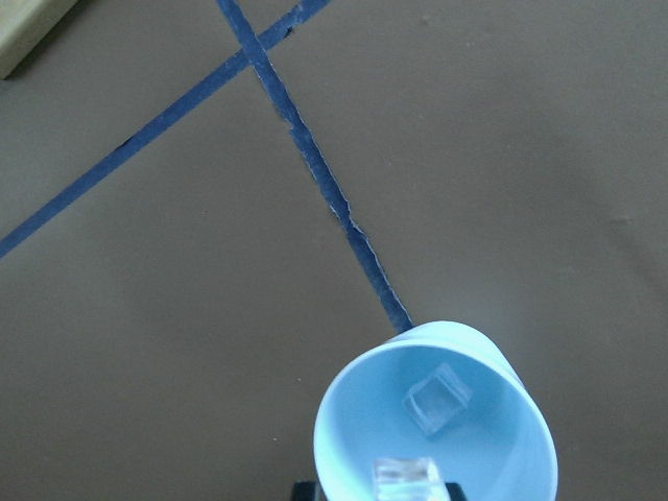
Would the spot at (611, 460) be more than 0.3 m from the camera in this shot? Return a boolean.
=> false
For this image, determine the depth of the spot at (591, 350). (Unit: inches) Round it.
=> 8
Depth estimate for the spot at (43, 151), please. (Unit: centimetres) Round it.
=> 30
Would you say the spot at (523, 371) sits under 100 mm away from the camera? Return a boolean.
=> false
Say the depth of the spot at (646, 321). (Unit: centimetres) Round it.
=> 21
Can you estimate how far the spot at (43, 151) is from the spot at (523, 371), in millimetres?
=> 305
